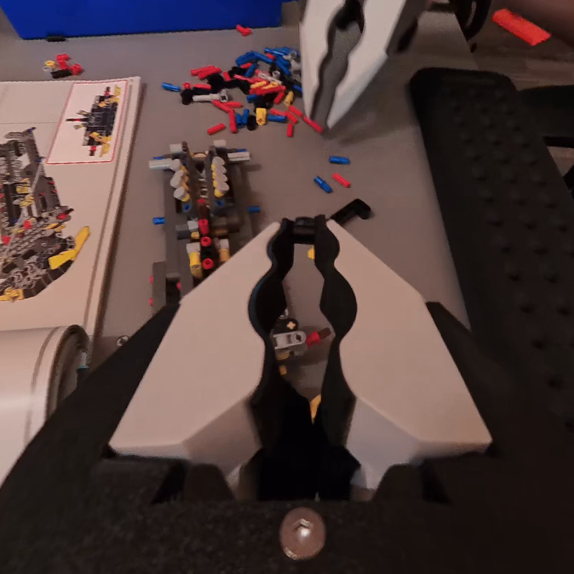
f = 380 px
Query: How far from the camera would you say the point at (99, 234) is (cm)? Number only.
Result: 26
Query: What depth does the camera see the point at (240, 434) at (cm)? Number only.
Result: 7
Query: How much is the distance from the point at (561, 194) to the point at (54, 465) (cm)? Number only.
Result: 32
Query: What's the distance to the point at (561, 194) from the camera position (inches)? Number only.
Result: 10
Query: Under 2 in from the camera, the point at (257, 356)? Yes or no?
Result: No
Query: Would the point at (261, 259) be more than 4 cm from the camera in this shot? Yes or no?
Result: Yes
